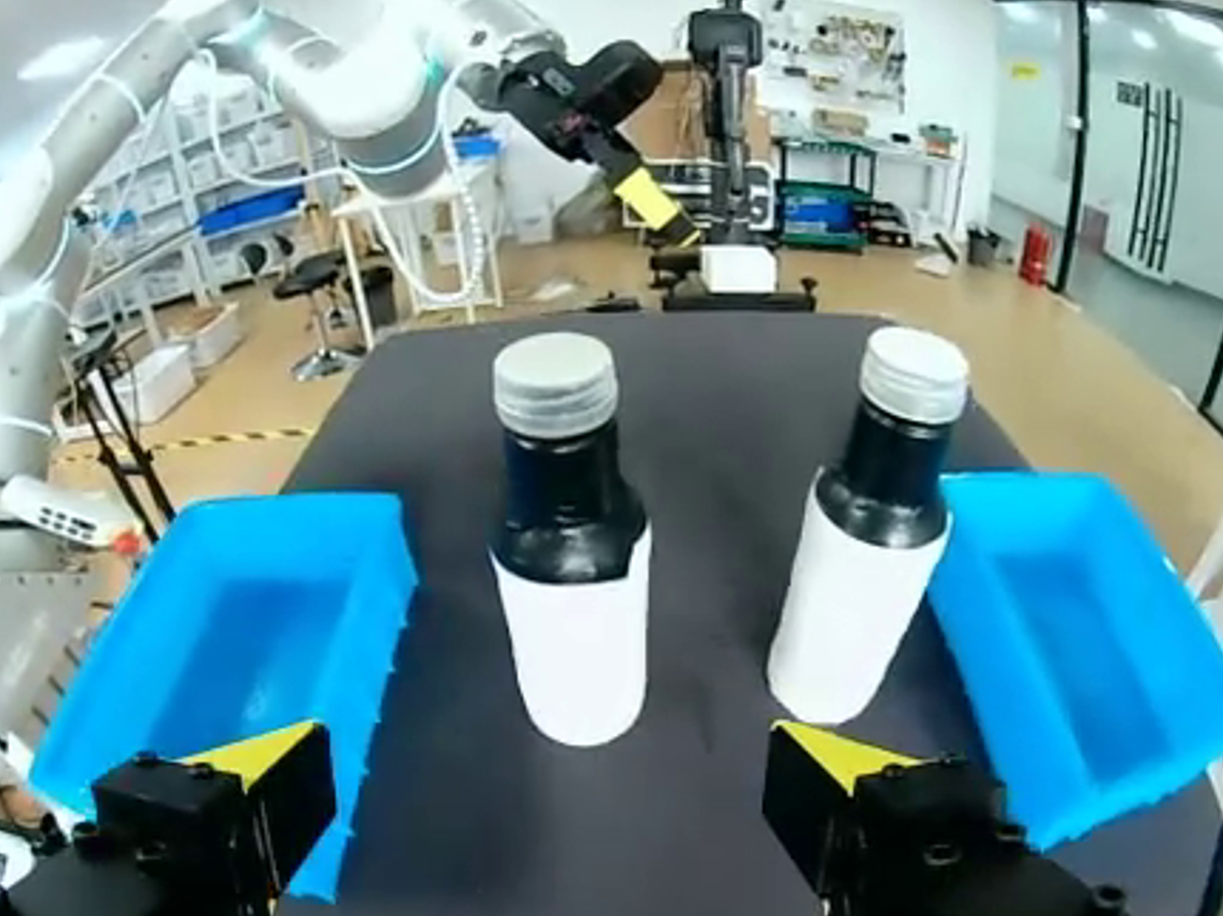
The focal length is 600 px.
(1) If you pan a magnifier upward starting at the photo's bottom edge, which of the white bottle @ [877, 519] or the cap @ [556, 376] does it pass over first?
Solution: the white bottle
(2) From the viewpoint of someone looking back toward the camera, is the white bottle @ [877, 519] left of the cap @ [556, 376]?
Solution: yes
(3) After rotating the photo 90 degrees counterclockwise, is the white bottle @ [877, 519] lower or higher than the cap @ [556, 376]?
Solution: higher
